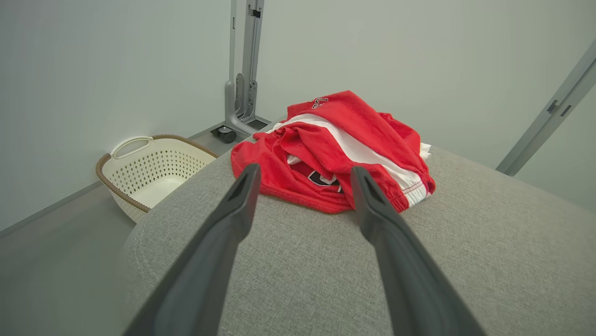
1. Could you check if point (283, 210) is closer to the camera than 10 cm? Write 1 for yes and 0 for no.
0
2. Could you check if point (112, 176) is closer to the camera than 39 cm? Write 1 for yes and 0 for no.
0
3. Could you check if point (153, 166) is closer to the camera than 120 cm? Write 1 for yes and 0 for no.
1
